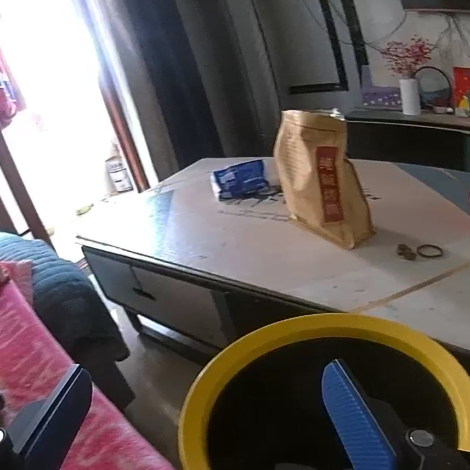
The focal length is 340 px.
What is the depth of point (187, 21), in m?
1.58
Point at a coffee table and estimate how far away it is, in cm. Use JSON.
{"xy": [450, 308], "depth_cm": 40.1}
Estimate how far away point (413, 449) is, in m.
0.06
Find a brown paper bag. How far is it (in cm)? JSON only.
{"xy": [324, 182], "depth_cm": 54.6}
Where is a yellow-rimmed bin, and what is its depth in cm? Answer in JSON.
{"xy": [313, 330], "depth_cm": 35.8}
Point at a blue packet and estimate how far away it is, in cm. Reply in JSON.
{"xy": [239, 179], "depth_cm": 93.3}
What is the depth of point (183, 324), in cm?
90.2
